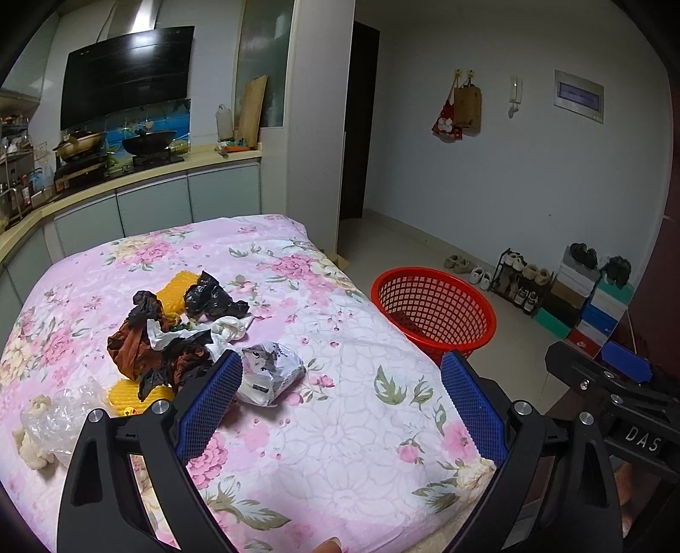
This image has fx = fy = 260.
**What's the depth of point x=218, y=399 in this frame?**
approximately 8 cm

**What's the depth of point x=427, y=251 in this frame?**
approximately 211 cm

**What's the depth of point x=116, y=328 in this frame?**
approximately 25 cm

**What's the depth of point x=325, y=451 in this frame?**
approximately 18 cm

**What's the depth of point x=157, y=408 in this frame?**
approximately 6 cm

**What's the depth of point x=525, y=390 in this frame?**
approximately 95 cm

